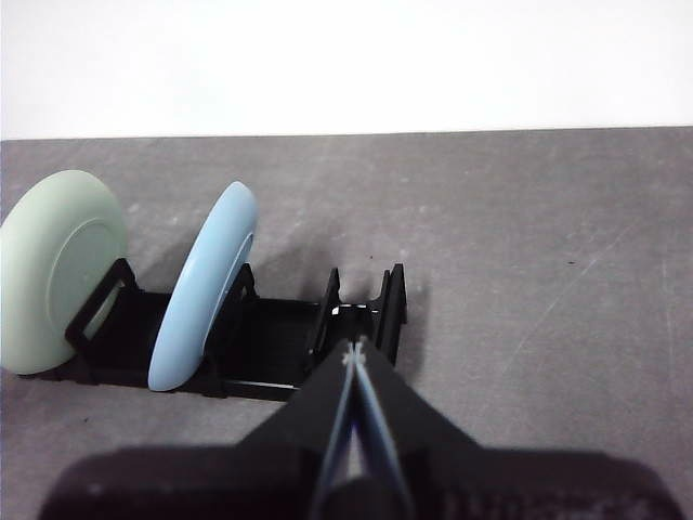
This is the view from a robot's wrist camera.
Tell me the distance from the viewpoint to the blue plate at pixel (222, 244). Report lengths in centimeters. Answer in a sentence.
The camera sees the blue plate at pixel (222, 244) at a depth of 37.0 centimeters.
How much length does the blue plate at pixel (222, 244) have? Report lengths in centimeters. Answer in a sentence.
The physical length of the blue plate at pixel (222, 244) comes to roughly 18.3 centimeters.
